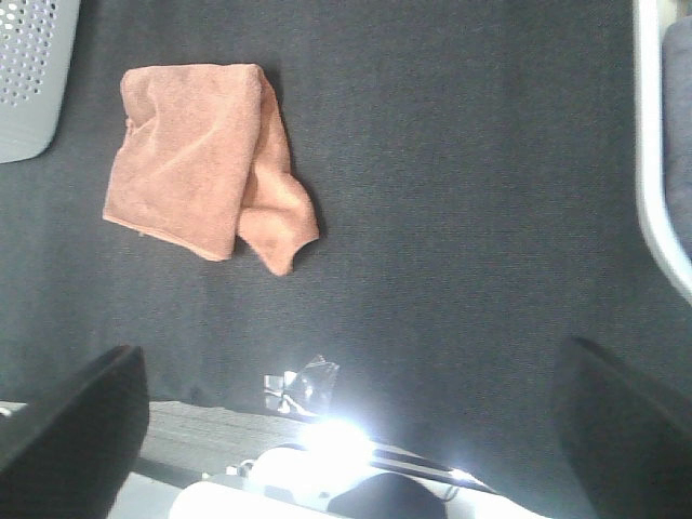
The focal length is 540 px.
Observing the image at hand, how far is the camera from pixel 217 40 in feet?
1.659

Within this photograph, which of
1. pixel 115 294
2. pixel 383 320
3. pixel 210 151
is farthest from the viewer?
pixel 115 294

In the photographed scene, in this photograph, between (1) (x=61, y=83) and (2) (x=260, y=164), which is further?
(1) (x=61, y=83)

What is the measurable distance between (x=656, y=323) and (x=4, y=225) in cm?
64.5

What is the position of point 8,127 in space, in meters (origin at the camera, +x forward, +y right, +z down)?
(0.576, -0.356, -0.120)

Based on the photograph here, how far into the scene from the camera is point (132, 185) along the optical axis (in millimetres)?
504

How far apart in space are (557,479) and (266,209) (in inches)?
11.32

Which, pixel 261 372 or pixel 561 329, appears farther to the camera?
pixel 261 372

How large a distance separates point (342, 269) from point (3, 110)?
40.6 cm

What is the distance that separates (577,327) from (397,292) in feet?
0.406

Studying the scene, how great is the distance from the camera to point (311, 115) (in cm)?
45.2

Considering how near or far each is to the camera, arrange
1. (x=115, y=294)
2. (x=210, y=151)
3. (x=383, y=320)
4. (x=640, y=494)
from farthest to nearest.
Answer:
(x=115, y=294) → (x=210, y=151) → (x=383, y=320) → (x=640, y=494)

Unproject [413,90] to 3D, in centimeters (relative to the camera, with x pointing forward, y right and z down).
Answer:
(41.3, 5.1, -11.5)

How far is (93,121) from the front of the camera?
0.570 meters

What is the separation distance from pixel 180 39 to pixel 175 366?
31.0cm

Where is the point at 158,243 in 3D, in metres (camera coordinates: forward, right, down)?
(0.513, -0.177, 0.003)

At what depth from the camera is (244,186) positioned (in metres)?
0.464

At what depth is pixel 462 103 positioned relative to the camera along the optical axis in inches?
15.56

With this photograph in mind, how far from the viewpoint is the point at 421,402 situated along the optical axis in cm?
38.5

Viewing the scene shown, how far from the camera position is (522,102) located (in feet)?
1.234

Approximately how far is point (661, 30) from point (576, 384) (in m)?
0.307

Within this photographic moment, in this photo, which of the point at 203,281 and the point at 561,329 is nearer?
the point at 561,329

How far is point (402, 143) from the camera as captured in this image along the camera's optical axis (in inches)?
16.24
